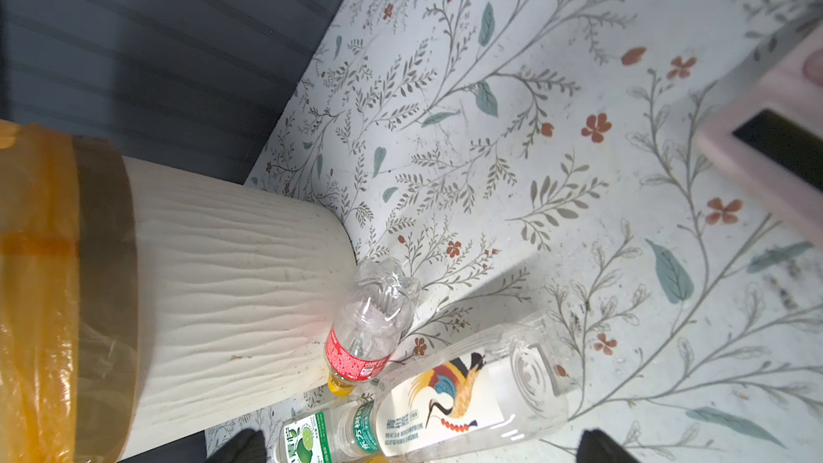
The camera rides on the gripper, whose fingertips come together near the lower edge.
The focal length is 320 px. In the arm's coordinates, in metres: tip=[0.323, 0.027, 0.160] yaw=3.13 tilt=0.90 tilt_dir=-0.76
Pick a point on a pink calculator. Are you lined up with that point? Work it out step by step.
Pink calculator: pixel (802, 140)
Where the gripper would land, going straight down: (578, 363)
Error right in the image ≈ 0.095 m
Error up in the image ≈ 0.095 m
Image right, in the arm's axes = (cos(yaw), sin(yaw)) = (cos(3.13), sin(3.13)) = (-1.000, 0.012)
Image up, in the arm's axes = (-sin(yaw), cos(yaw)) = (-0.012, -1.000)
Move = error right · image right + error up · image up = 0.095 · (-1.000, 0.012) + 0.095 · (-0.012, -1.000) = (-0.096, -0.094) m
New position = tip + move = (0.323, 0.027) + (-0.096, -0.094) = (0.227, -0.067) m
Distance to move = √((-0.096)² + (-0.094)²) = 0.134 m
Lined up (within 0.02 m)? 0.134 ≥ 0.02, so no
